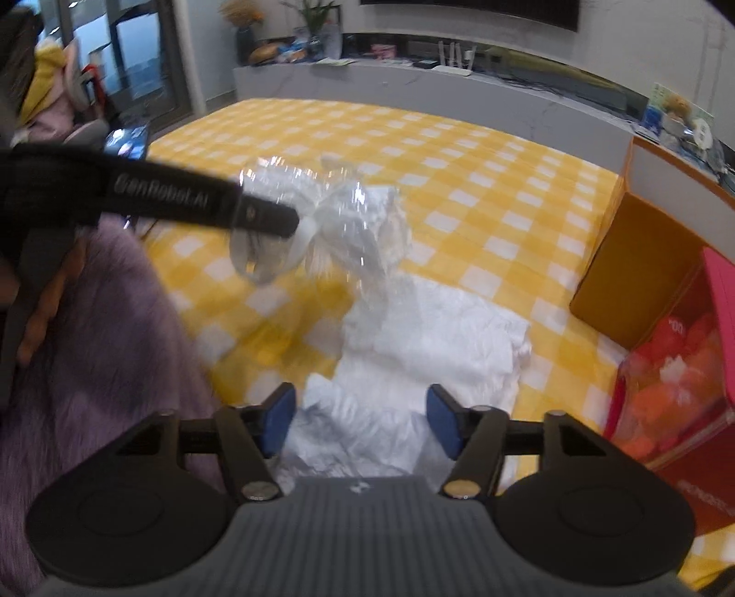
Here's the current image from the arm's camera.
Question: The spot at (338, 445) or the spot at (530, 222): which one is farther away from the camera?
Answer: the spot at (530, 222)

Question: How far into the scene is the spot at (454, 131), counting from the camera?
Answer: about 48.5 centimetres

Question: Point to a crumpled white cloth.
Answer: (431, 340)

